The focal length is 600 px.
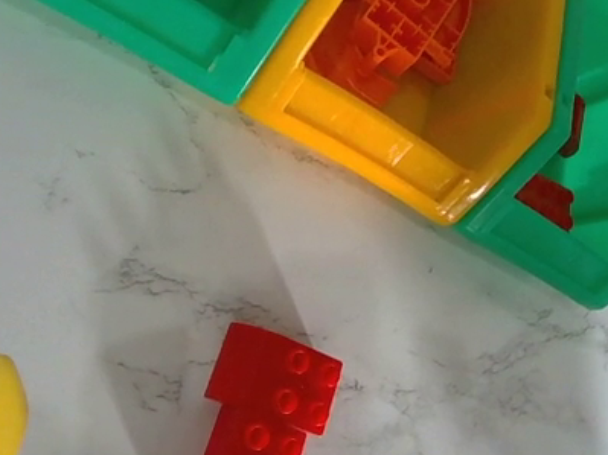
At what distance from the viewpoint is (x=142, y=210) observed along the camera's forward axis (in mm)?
239

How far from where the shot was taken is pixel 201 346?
244mm

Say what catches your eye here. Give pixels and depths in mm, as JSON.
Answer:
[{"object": "red lego", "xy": [261, 452], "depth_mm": 227}]

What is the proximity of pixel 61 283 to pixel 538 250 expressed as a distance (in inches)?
8.86

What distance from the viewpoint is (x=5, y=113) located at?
21.8 centimetres

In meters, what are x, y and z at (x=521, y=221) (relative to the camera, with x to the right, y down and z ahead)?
(0.107, -0.003, 0.290)

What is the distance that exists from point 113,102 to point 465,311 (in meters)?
0.207

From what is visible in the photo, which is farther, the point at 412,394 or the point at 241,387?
the point at 412,394

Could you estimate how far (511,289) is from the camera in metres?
0.345

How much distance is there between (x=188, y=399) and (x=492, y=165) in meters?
0.164

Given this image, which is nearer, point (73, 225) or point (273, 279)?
point (73, 225)

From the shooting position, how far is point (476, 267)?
0.332 meters

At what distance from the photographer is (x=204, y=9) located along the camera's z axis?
21.5cm

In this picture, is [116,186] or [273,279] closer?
[116,186]

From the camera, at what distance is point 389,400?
0.944ft

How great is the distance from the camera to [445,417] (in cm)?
30.4

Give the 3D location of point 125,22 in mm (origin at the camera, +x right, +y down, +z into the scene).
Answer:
(-64, -74, 211)

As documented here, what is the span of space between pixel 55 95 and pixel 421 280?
0.193m
